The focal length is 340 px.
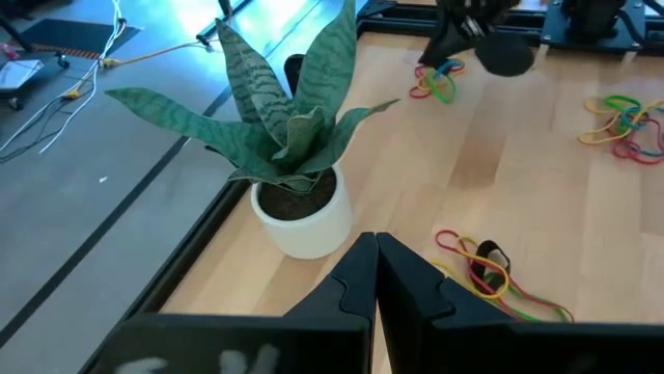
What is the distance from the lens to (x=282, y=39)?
2453 mm

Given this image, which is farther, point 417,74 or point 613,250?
point 417,74

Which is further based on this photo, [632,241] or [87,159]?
[87,159]

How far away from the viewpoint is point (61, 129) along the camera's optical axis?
238.1 cm

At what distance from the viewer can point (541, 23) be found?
0.547 m

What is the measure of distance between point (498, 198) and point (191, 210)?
1630 mm

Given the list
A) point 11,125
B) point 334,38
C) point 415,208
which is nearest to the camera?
point 334,38

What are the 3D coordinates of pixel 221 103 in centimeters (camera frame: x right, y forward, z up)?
(-74.7, 220.4, 57.3)

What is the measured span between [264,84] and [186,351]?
0.268 m

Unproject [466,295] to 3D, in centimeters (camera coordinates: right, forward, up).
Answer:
(2.6, 6.6, -2.1)

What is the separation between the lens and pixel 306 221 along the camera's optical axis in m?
0.320

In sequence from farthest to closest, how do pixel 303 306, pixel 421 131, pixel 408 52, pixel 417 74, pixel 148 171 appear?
pixel 148 171 → pixel 408 52 → pixel 417 74 → pixel 421 131 → pixel 303 306

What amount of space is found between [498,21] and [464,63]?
0.141 meters

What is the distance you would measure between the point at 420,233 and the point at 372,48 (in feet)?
1.262

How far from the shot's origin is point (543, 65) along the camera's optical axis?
49.9 centimetres

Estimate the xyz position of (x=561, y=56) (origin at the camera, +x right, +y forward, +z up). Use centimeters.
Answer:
(34.4, 50.4, 20.3)

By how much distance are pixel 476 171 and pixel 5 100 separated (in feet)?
11.940

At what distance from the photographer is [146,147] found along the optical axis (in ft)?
6.870

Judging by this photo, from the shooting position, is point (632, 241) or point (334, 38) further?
point (632, 241)

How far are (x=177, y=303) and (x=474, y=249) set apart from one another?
0.325m

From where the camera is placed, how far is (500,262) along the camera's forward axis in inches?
12.57

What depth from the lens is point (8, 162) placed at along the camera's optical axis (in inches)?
88.65

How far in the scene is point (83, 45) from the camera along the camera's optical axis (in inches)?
121.10
